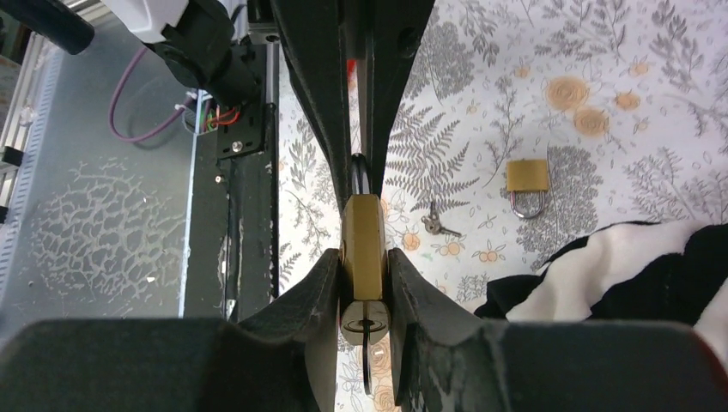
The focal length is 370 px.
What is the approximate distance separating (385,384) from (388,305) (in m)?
0.268

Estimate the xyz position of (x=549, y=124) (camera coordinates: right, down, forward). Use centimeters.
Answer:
(18.4, -8.7, 37.5)

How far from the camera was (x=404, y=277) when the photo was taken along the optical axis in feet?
0.355

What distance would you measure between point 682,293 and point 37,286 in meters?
0.743

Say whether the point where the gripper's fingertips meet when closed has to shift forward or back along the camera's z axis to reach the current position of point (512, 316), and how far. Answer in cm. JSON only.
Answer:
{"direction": "forward", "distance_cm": 11.9}

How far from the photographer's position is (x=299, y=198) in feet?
1.452

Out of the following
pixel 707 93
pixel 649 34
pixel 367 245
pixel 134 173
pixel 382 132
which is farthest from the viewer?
pixel 134 173

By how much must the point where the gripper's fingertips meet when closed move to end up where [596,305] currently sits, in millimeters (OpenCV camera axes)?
(157, 47, 101)

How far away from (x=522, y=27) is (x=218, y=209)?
42.4 centimetres

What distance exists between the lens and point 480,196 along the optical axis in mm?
375

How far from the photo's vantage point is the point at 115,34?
677 mm

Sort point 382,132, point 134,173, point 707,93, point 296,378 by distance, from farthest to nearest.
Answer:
1. point 134,173
2. point 707,93
3. point 382,132
4. point 296,378

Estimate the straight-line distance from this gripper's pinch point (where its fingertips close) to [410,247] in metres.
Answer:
0.237

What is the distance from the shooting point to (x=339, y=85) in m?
0.127

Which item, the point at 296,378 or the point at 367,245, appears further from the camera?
the point at 367,245

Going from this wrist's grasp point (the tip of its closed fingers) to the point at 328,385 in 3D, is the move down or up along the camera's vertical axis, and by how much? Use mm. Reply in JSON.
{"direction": "down", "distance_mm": 32}

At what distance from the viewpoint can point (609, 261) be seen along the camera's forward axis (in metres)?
0.265

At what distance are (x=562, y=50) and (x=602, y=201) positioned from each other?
6.82 inches

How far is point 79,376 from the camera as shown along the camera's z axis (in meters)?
0.031

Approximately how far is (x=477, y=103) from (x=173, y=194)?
410 mm

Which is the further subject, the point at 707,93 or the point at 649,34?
the point at 649,34

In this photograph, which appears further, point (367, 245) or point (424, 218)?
point (424, 218)

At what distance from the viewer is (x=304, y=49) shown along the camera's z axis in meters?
0.118

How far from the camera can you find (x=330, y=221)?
420mm

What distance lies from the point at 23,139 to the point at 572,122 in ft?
2.886

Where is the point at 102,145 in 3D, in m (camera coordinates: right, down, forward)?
(-0.424, -0.104, 0.588)

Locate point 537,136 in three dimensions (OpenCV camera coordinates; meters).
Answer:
(0.173, -0.075, 0.375)
